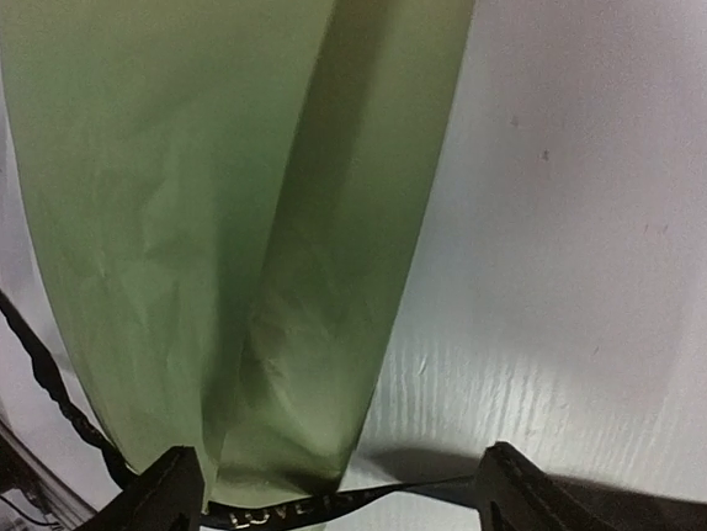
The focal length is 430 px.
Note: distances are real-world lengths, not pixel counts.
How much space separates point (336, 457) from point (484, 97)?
0.453ft

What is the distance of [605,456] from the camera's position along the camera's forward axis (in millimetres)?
118

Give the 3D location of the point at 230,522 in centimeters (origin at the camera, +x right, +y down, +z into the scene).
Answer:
(-4.8, 10.4, 14.4)

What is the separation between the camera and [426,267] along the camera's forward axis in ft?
0.441

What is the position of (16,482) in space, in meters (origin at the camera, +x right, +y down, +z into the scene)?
(-0.450, 0.297, 0.394)

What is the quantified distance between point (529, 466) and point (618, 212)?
0.074m

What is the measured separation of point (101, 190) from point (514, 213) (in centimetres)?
19.7

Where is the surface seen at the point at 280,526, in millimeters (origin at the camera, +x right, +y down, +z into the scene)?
(-28, 103, 144)

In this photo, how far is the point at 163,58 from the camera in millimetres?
157

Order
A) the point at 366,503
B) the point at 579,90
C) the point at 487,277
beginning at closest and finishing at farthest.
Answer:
the point at 579,90 < the point at 487,277 < the point at 366,503

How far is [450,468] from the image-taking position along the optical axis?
145mm

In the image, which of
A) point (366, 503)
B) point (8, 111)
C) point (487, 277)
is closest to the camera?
point (487, 277)

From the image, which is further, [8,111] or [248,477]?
[8,111]

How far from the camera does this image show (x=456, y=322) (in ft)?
0.438

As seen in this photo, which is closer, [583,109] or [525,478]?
[525,478]

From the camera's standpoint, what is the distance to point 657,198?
9.9cm

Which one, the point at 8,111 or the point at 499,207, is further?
the point at 8,111

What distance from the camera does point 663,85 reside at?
9.2 centimetres

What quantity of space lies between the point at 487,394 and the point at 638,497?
0.074m

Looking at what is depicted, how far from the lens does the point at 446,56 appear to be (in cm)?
11.5

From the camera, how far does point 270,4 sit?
129 mm

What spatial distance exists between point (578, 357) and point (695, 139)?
0.075 m

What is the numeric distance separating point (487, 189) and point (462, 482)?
0.107m
